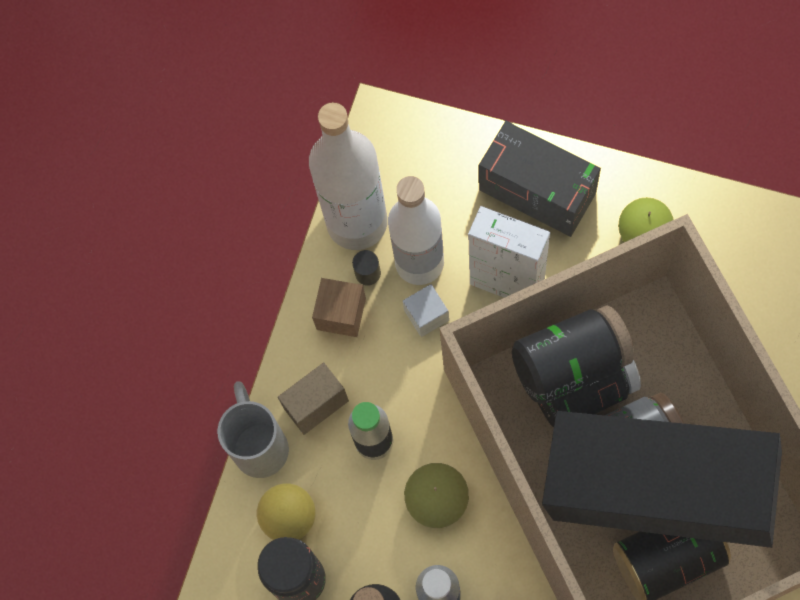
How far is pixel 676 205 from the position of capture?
178.9cm

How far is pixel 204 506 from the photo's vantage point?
7.665 feet

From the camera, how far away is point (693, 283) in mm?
1662

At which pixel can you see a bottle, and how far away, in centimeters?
(347,182), 160.8 centimeters

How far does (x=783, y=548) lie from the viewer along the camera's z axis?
65.01 inches

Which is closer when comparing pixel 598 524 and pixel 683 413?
pixel 598 524

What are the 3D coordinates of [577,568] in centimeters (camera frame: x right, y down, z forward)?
(20.0, 30.3, 165.7)

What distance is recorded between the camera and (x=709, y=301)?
5.359ft

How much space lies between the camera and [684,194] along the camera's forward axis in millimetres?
1793

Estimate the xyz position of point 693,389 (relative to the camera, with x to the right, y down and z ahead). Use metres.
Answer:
(0.342, 0.104, 1.714)

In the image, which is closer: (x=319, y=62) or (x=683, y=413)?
(x=683, y=413)

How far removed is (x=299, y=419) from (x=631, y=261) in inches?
16.31

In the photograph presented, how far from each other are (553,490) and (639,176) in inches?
18.17

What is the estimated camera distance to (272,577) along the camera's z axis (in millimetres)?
1550

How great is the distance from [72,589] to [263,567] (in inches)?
33.71

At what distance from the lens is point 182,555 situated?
2314mm

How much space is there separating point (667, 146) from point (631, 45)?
199mm

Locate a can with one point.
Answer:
(666, 562)

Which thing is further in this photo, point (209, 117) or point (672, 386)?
point (209, 117)
